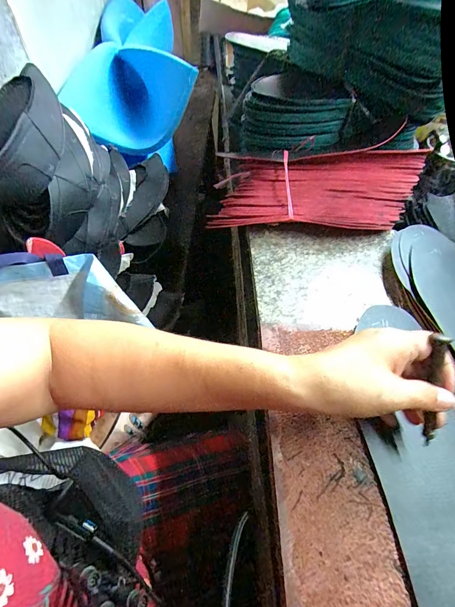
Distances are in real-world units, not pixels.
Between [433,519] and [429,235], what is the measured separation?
1.110 feet

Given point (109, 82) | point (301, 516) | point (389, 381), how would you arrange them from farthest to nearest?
point (109, 82)
point (301, 516)
point (389, 381)

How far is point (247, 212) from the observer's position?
0.42 m

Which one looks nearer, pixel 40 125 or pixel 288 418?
pixel 288 418

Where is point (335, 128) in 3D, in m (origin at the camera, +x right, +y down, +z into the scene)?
(0.164, -0.264, 0.479)

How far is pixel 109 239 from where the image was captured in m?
0.70

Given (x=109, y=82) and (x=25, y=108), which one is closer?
(x=25, y=108)

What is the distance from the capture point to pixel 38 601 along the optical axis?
0.21 meters

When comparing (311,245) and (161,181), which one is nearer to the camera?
(311,245)

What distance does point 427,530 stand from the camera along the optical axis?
24.2cm

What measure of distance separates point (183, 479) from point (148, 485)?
0.05m

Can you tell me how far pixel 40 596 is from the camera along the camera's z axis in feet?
0.71

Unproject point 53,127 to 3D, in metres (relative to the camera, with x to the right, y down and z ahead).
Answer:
(-0.298, -0.302, 0.542)

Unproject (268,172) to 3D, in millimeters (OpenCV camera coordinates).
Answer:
(56, -180, 437)

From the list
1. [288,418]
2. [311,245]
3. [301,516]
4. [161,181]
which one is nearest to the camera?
[301,516]

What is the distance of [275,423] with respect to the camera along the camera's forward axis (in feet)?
0.93

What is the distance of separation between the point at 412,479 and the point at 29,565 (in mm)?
292

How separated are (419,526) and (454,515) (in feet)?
0.10

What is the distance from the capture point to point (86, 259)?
1.705ft

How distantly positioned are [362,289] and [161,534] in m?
0.40

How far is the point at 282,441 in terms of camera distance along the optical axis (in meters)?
0.28

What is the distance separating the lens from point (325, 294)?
39.7 centimetres

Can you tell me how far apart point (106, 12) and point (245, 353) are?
158.9 cm
